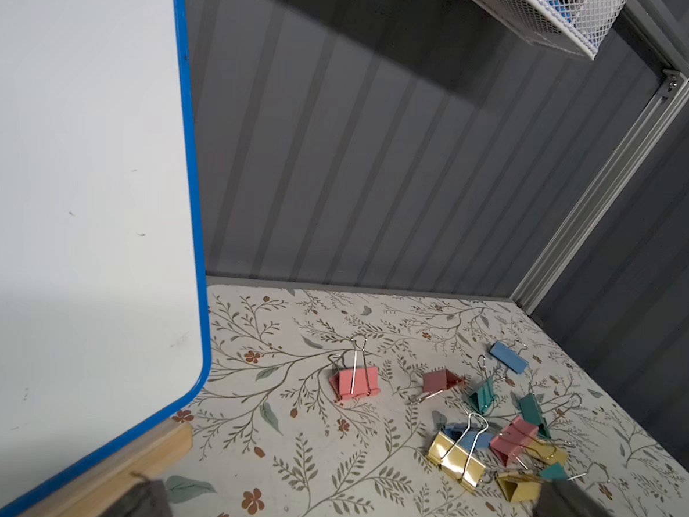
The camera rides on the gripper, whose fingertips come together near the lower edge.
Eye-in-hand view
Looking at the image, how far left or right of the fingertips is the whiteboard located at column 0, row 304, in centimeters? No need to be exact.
Left: 12 cm.
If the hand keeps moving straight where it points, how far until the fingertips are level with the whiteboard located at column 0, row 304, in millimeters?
55 mm.
